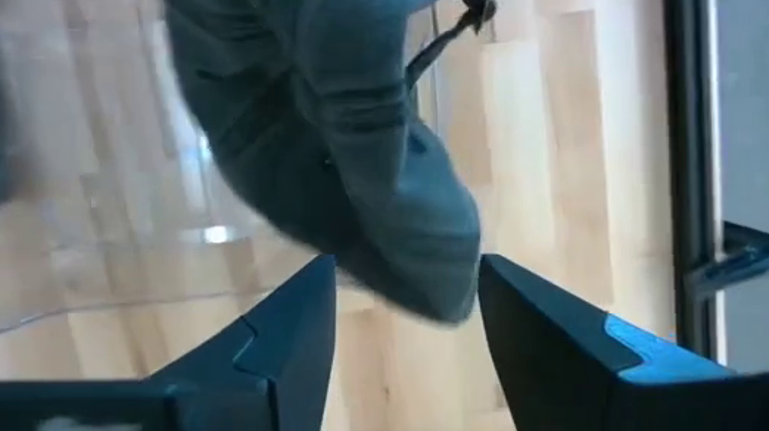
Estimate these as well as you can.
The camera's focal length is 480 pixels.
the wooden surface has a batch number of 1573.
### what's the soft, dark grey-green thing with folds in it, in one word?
fabric

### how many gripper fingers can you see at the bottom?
there are two gripper fingers.

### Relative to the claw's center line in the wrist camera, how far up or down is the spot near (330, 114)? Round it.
Up: 3 centimeters

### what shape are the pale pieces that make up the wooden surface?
long, narrow rectangles

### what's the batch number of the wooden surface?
its batch number is 1573.

